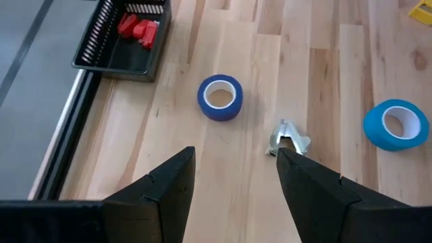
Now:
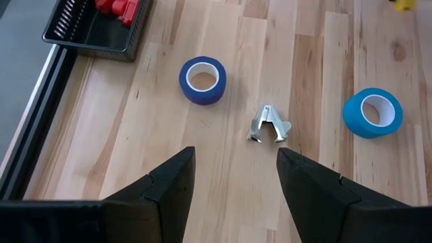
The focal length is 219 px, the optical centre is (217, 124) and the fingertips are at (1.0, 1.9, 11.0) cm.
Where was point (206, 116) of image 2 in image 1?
[224, 132]
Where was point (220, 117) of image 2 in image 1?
[238, 133]
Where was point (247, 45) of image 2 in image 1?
[262, 61]
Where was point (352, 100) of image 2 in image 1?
[372, 112]
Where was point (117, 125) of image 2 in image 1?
[139, 143]
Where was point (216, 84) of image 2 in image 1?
[233, 101]
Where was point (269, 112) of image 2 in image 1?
[287, 127]
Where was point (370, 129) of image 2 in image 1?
[394, 141]
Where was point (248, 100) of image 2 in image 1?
[265, 115]
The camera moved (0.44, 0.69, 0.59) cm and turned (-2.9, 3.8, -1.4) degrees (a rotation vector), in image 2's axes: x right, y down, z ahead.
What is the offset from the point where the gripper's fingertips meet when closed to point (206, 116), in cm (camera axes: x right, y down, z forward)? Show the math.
Same point in image 1: (224, 132)
Lens distortion: small
Without the rotation = (224, 132) rotated by (2.9, -3.8, 1.4) degrees = (209, 121)
Parallax in y = 121 − 116 = 5 px, too small to triangulate
Depth by eye ≈ 30.0 cm
Right of the camera = (x − centre x) × depth ÷ focal length = (206 − 217) × 30.0 ÷ 219 = -1.5 cm
Down from the camera = (y − centre y) × depth ÷ focal length = (116 − 124) × 30.0 ÷ 219 = -1.1 cm
From the fingertips = (right, down, depth) − fingertips = (-1.5, -1.1, 30.0) − (1.0, 1.9, 11.0) = (-2.5, -3.0, 19.0) cm
Would closing now pinch that exact spot? no
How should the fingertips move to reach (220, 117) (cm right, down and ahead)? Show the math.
Same point in image 1: (238, 133)
Lens distortion: small
Without the rotation = (238, 133) rotated by (2.9, -3.8, 1.4) degrees = (223, 122)
Parallax in y = 122 − 117 = 5 px, too small to triangulate
Depth by eye ≈ 30.0 cm
Right of the camera = (x − centre x) × depth ÷ focal length = (220 − 217) × 30.0 ÷ 219 = 0.4 cm
Down from the camera = (y − centre y) × depth ÷ focal length = (117 − 124) × 30.0 ÷ 219 = -1.0 cm
From the fingertips = (right, down, depth) − fingertips = (0.4, -1.0, 30.0) − (1.0, 1.9, 11.0) = (-0.6, -2.9, 19.0) cm
Would closing now pinch that exact spot? no
